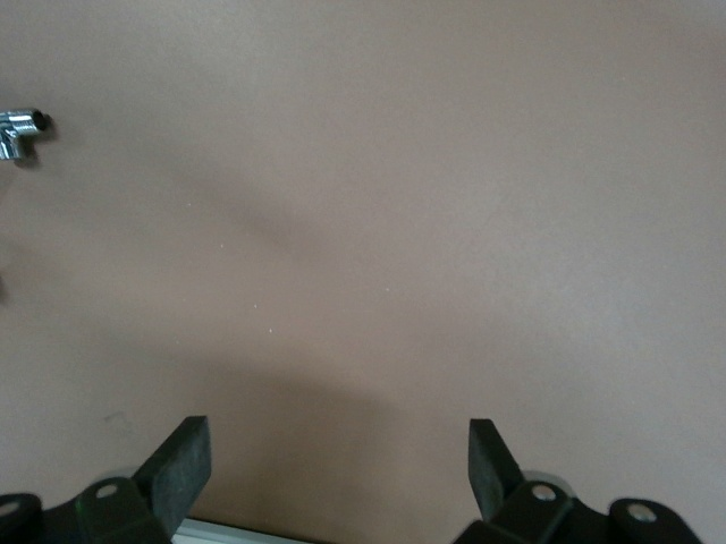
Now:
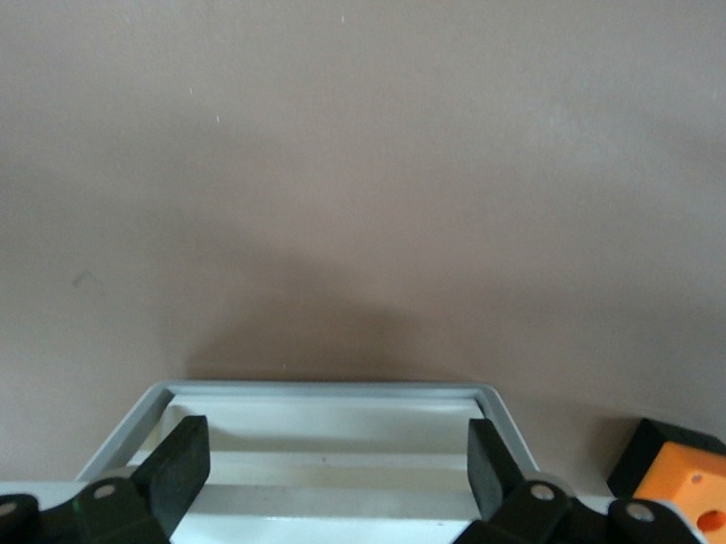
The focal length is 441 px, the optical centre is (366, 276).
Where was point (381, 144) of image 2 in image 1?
[392, 380]
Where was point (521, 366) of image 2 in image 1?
out of view
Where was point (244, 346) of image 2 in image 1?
[238, 500]
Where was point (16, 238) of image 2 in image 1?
[68, 376]
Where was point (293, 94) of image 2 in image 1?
[335, 330]
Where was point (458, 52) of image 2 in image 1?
[466, 333]
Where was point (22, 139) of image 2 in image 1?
[104, 306]
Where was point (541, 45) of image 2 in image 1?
[525, 343]
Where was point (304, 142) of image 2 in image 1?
[334, 365]
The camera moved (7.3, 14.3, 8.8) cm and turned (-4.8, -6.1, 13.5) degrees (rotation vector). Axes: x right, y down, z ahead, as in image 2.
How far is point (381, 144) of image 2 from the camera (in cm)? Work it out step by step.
Same point in image 1: (392, 380)
Lens distortion: small
Corrected for the turn = (392, 380) rotated by (4.8, 6.1, -13.5) degrees = (458, 329)
Disparity in y = 329 - 144 = 185 px
Pixels from centre = 329 - 276 = 53 px
Depth = (focal length × move down - pixels from centre × move ahead) / disparity = (441 × 14.3 - 53 × 8.8) / 185 = (6306.3 - 466.4) / 185 = 5839.9 / 185 = 31.6 cm
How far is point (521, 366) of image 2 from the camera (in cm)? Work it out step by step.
Same point in image 1: out of view, so can't triangulate
Depth by eye ≈ 36.6 cm
